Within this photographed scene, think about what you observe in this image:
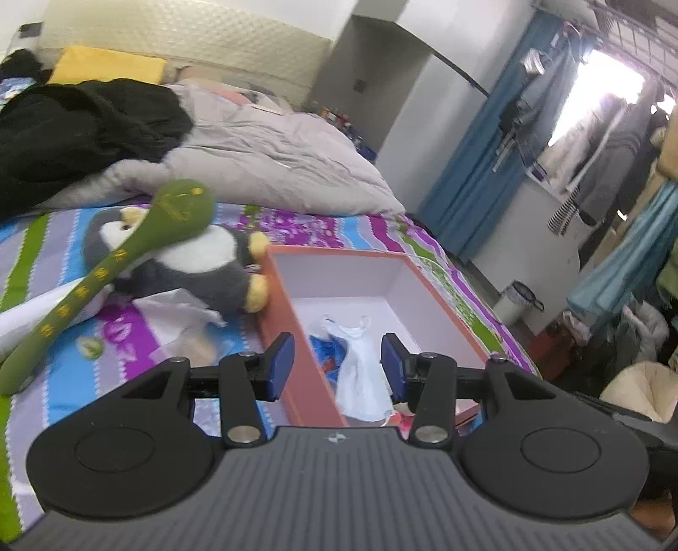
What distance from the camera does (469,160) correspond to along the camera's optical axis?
228.4cm

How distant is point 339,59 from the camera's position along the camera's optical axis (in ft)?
5.962

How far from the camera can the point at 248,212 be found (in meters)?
0.713

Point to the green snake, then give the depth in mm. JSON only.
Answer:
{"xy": [127, 262], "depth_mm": 364}

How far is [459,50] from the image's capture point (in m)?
1.617

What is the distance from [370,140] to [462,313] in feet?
5.286

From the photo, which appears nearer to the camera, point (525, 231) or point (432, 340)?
point (432, 340)

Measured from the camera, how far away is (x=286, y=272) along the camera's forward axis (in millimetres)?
538

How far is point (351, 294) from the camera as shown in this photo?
657 mm

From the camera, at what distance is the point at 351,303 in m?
0.648

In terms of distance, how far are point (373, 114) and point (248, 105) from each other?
3.846 ft

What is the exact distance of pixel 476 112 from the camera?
83.91 inches

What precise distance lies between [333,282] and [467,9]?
6.588ft

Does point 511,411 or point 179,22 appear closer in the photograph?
point 511,411

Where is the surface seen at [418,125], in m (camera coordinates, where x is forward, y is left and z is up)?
(1.980, -0.543, 0.968)

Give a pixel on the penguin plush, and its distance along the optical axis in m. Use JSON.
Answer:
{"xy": [190, 262], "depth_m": 0.420}

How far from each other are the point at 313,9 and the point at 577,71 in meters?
1.585

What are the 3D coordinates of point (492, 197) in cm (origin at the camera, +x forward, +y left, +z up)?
(217.0, -115.8, 52.6)

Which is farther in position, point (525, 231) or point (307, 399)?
point (525, 231)
